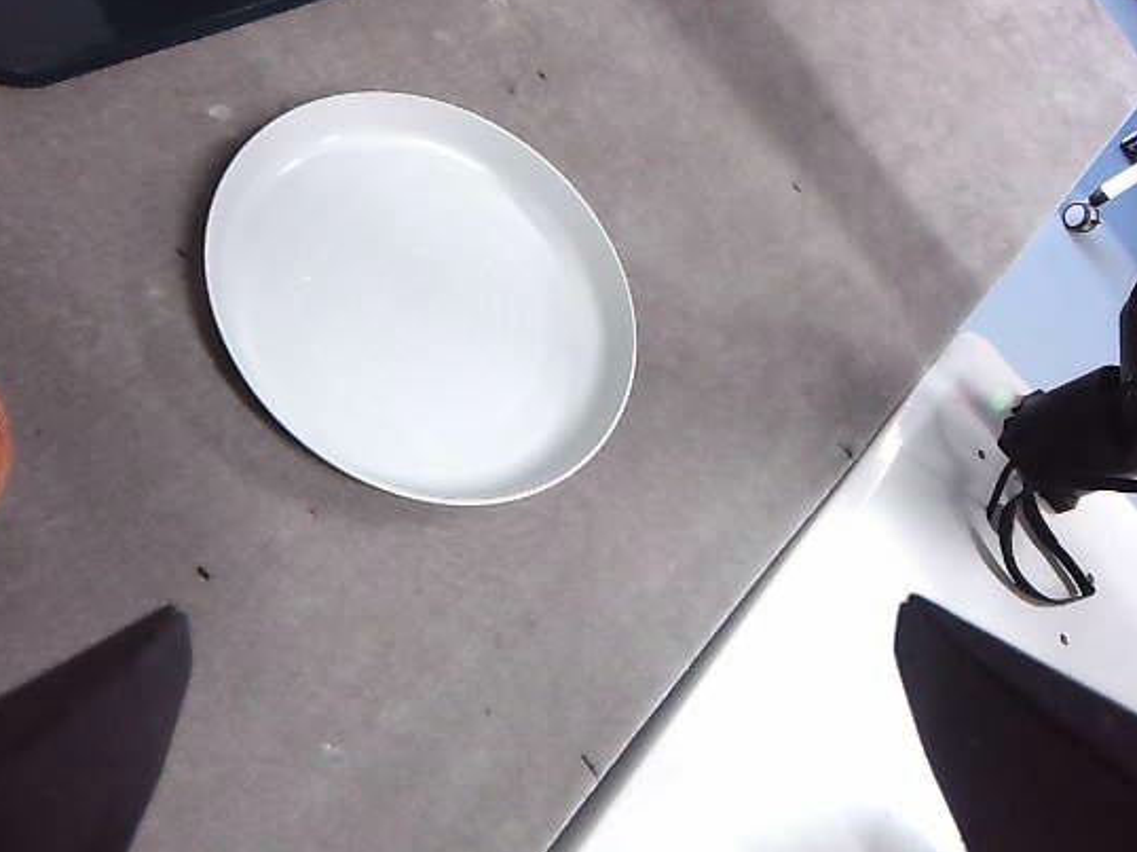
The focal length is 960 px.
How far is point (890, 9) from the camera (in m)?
0.686
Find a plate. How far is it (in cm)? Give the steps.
Location: (419, 290)
Edges: (239, 153), (602, 443)
Span in pixels = √((602 - 239)² + (443 - 153)²) = 465 px
True span ≈ 18.6 cm
Distance = focal length × true span / span in pixels = 960 × 18.6 / 465 = 38.4 cm
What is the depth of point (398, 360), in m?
0.387
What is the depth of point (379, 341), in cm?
38.6
